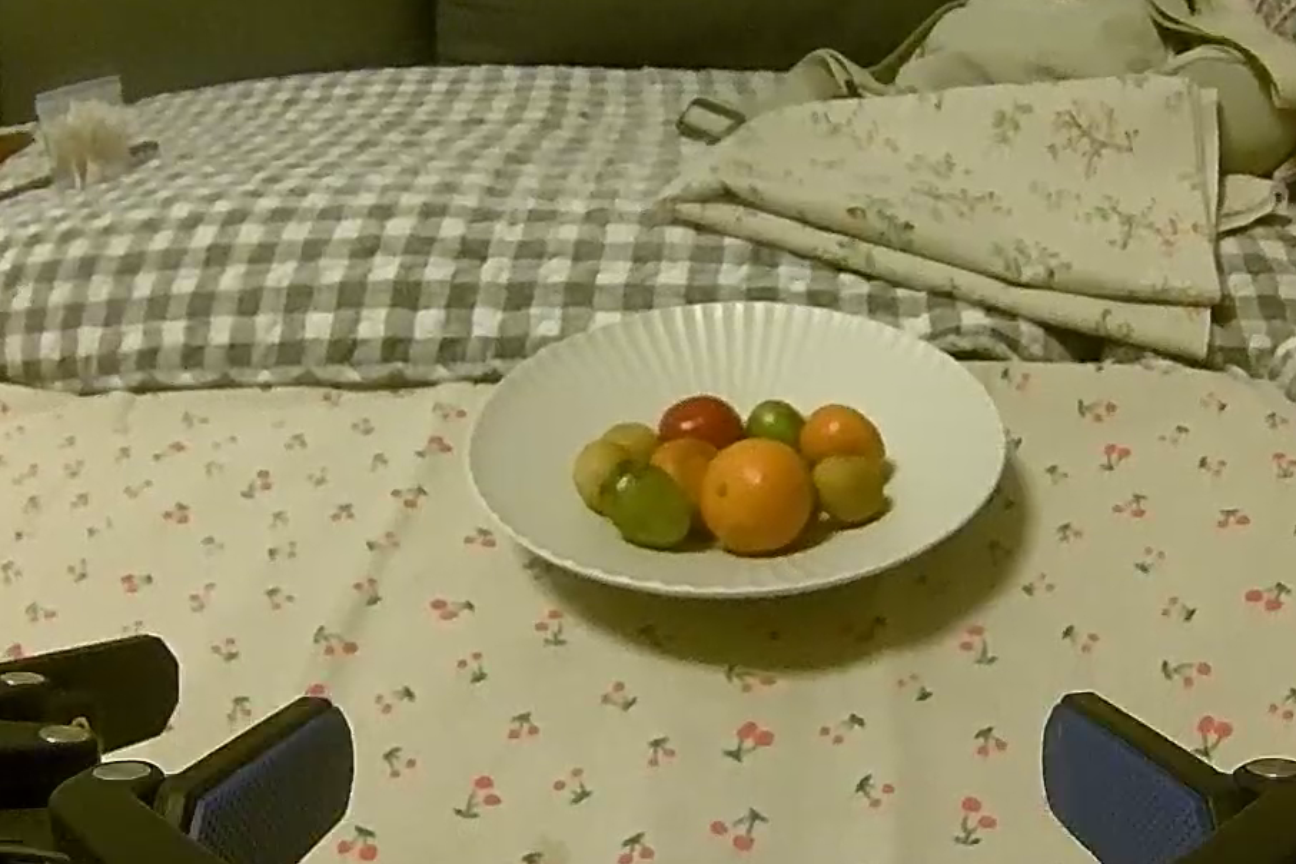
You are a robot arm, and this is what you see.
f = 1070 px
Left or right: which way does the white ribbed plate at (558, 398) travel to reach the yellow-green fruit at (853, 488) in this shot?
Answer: right
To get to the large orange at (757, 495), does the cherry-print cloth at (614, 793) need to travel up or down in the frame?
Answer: up
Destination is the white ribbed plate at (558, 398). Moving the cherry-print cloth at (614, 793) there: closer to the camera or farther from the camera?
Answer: farther
